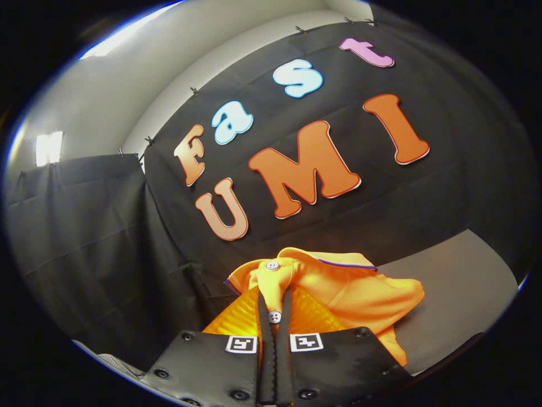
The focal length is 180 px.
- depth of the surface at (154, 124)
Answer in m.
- 1.920 m.
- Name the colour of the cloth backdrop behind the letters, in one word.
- Black
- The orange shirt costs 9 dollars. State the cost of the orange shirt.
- 9 dollars
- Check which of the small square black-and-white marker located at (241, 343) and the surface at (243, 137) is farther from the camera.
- The surface at (243, 137).
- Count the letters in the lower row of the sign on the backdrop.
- There are three letters in the lower row.
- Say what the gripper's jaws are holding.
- An orange cloth or garment
